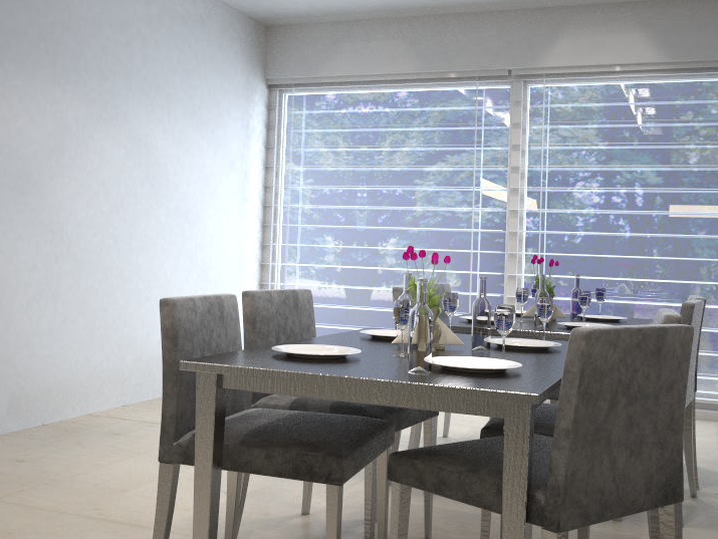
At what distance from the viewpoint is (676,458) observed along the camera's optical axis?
190 centimetres

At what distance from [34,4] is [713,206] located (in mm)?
3982

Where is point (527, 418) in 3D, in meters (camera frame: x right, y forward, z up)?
(0.32, 1.70, -0.28)

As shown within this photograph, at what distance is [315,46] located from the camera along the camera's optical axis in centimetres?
615

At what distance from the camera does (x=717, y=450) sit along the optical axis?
4.39 meters

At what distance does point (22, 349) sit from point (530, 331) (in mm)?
2405

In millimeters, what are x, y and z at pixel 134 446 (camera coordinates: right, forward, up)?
(-992, 3956, -777)

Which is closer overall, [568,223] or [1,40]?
[1,40]

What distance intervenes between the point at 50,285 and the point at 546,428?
112 inches

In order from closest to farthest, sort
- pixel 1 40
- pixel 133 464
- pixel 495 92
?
pixel 133 464 → pixel 1 40 → pixel 495 92

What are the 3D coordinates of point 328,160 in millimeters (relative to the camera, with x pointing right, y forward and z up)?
(-215, 6292, 781)

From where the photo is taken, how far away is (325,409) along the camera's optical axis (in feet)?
8.26

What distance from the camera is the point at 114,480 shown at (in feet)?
11.1

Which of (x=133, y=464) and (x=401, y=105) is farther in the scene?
(x=401, y=105)

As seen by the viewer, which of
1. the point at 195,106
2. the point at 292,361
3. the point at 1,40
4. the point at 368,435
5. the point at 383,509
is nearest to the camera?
the point at 292,361

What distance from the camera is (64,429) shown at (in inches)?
168

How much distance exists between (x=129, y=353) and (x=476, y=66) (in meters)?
2.82

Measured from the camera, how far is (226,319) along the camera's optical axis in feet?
7.73

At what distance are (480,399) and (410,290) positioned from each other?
2.11 ft

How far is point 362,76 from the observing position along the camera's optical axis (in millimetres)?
6063

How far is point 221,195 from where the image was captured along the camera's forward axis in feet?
19.1

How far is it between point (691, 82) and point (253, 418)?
421 centimetres
